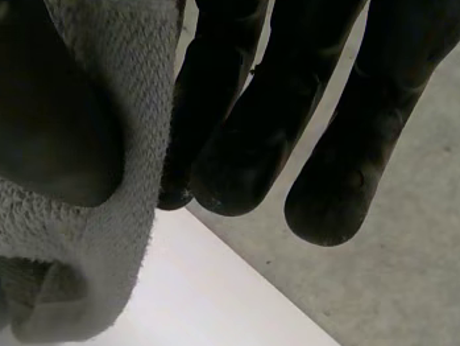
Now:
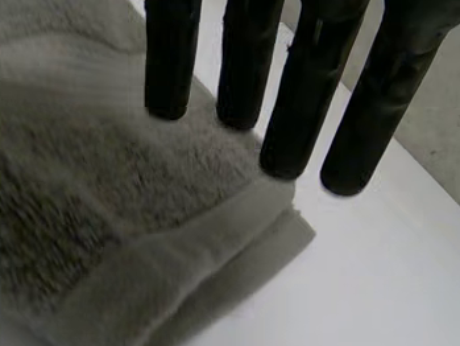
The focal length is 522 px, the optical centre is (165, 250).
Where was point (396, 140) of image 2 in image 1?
[232, 250]
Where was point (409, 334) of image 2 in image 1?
out of view
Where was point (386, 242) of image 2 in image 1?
out of view
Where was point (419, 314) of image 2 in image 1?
out of view
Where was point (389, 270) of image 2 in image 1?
out of view
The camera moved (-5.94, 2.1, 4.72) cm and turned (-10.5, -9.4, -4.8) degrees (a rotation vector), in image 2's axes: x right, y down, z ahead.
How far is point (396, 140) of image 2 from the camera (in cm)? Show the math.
Same point in image 1: (232, 250)
Lens distortion: small
Without the rotation = (232, 250) rotated by (10.5, 9.4, 4.8) degrees = (328, 161)
Disparity in x = 328 - 396 = -68 px
Pixels from centre = 328 - 165 = 163 px
Depth = (focal length * move right - pixels from centre * move ahead) / disparity = (522 * (-5.94) - 163 * 4.72) / (-68) = (-3100.68 - 769.36) / (-68) = -3870.04 / (-68) = 56.9 cm
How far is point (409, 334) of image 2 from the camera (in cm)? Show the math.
Same point in image 1: out of view, so can't triangulate
Depth by eye ≈ 28.6 cm
